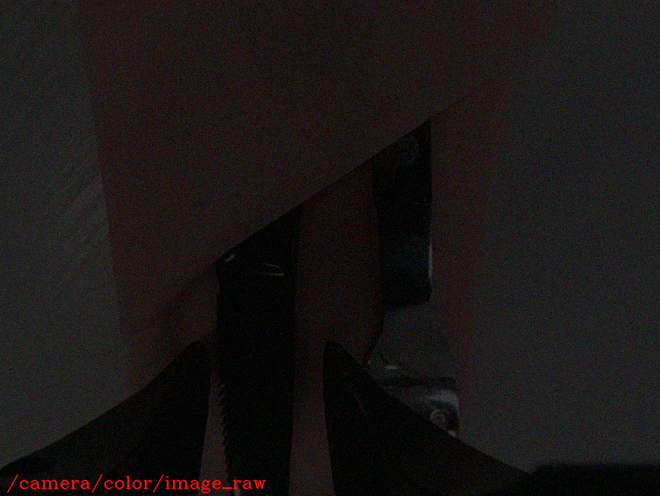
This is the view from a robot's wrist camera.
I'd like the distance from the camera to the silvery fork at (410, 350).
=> around 15.0 centimetres
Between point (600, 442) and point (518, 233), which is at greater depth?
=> point (600, 442)
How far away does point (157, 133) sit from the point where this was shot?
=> around 12.9 centimetres
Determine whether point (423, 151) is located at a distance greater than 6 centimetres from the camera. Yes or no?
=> yes
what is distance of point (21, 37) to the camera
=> around 12.1 centimetres
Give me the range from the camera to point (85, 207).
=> around 13.5 centimetres
